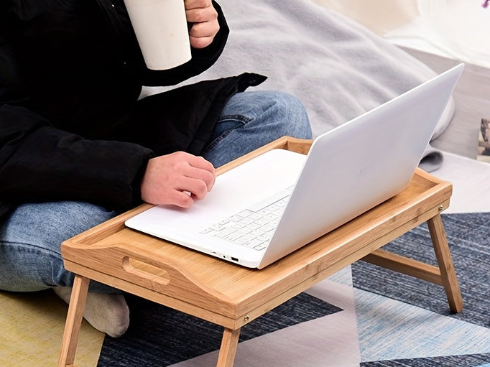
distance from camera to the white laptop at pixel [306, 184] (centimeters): 171.5
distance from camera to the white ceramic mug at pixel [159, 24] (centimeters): 193.1
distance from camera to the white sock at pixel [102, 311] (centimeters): 202.8
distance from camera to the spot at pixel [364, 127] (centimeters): 175.9
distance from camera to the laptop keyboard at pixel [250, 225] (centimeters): 186.4
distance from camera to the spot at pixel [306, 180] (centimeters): 170.9
